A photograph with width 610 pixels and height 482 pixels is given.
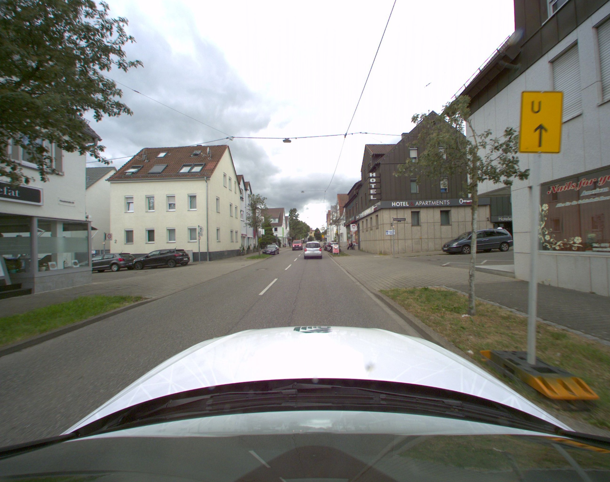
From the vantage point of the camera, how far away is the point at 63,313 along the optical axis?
530 cm

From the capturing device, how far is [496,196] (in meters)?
9.09

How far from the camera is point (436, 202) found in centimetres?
2025

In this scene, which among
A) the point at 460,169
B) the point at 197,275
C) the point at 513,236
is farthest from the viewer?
the point at 197,275

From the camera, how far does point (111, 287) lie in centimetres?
898

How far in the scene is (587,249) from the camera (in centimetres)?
545

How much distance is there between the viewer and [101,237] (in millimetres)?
24035

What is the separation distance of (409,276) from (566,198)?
482 cm

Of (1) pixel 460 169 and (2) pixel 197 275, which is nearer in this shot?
(1) pixel 460 169

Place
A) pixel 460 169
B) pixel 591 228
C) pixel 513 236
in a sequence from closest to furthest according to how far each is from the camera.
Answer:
pixel 460 169 < pixel 591 228 < pixel 513 236

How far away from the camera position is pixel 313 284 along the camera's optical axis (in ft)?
27.2

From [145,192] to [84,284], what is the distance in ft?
47.3

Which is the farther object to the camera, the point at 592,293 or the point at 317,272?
the point at 317,272

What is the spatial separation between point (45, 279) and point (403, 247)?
21687 millimetres

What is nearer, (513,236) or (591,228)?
(591,228)

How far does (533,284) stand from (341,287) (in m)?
5.32

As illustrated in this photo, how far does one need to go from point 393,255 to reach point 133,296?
17.8 m

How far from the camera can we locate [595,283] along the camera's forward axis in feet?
16.9

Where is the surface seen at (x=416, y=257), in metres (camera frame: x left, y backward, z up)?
(-7.96, -16.92, -1.31)

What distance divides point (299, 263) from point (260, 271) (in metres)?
4.60

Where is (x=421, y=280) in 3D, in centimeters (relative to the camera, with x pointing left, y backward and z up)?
(-396, -805, -142)

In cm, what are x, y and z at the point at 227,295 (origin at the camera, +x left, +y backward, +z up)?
(251, -701, -168)

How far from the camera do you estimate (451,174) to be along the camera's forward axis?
4.70 meters
